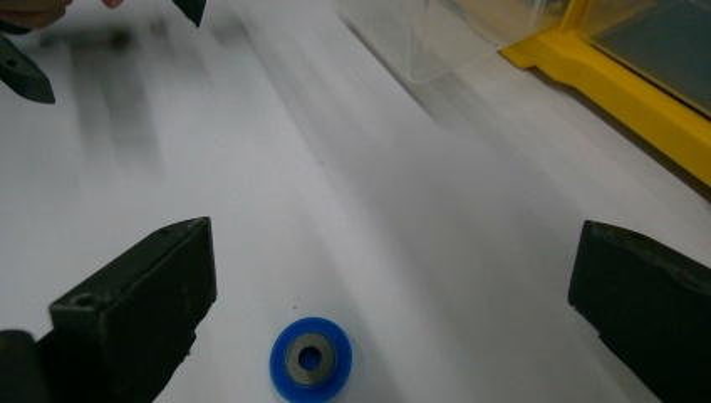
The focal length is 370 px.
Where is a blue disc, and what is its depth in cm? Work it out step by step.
Position in the image: (312, 333)
Endpoints: (270, 360), (351, 360)
Size in pixels = 351 - 270 = 81 px
Actual size: about 2.9 cm
Depth = focal length * actual size / size in pixels = 370 * 2.9 / 81 = 13.2 cm
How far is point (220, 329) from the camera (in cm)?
14.3
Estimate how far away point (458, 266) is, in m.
0.15
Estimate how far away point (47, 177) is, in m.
0.20
